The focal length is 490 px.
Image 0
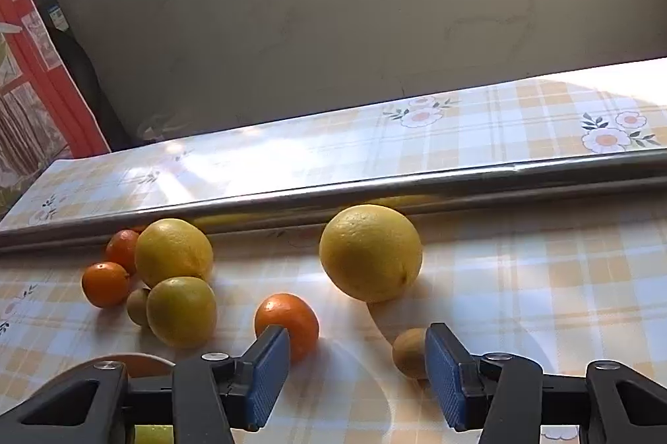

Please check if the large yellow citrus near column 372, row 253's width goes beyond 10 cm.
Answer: no
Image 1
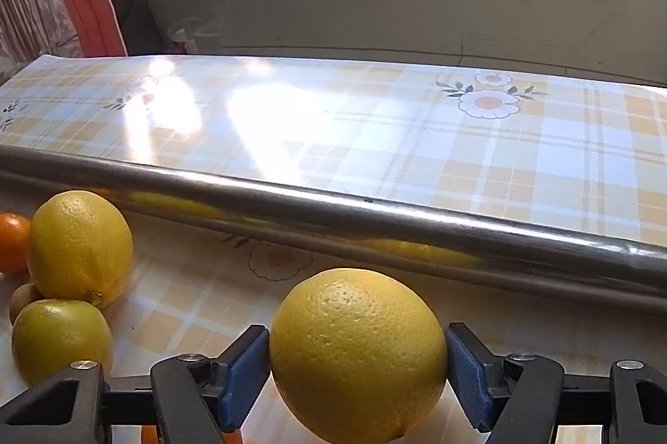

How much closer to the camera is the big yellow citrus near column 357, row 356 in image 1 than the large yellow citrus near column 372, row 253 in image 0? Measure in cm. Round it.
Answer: 15
